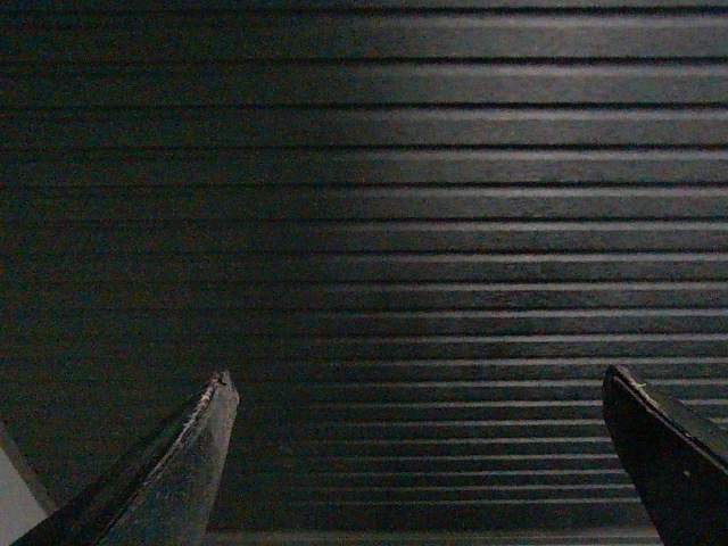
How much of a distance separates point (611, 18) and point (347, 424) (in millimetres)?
327

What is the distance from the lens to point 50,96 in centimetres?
24.6

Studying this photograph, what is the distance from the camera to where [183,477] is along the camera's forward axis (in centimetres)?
7.1

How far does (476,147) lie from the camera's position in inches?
10.47

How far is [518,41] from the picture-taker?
0.237 meters

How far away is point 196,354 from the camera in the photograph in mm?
333

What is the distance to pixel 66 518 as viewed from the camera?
65 millimetres

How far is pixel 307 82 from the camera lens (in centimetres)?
24.3

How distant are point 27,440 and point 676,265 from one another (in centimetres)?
51.4

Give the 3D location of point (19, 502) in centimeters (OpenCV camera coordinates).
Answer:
(-30.1, 18.7, 38.3)

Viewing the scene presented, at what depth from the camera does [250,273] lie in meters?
0.301

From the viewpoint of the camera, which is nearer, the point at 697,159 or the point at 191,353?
the point at 697,159

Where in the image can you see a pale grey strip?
(14, 501)

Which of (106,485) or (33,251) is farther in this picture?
(33,251)

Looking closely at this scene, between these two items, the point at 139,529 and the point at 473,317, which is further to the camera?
the point at 473,317

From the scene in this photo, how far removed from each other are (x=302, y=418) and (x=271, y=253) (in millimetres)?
150

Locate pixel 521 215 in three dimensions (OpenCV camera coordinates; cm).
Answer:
(9.1, -4.2, 28.4)

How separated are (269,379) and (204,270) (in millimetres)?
101
